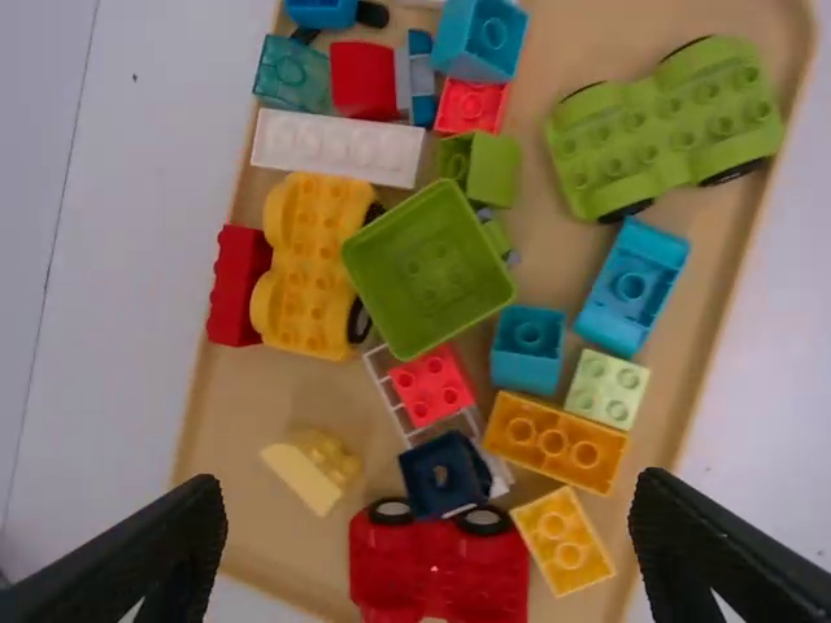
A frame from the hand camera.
- Quick one: is the green open-topped block at pixel (429,271) under 0.04 m wide? Return a boolean.
- False
- Quick one: is the green wheeled block at pixel (665,126) under 0.07 m wide? Return a boolean.
- True
- Quick one: is the orange brick at pixel (557,445) under 0.01 m wide? Return a boolean.
- False
- Estimate the true distance between the red wheeled block at pixel (442,571) and the tan tray at pixel (727,278). Use metres.
- 0.205 m
- To grasp the small yellow-orange brick at pixel (561,537), what opening width is needed? Use metres.
- 0.032 m
- How long is the orange brick at pixel (557,445) please? Use metres.
- 0.063 m
- How long would a straight line from the long white brick at pixel (339,146) to the yellow wheeled block at pixel (309,239) be? Use metres.
- 0.055 m
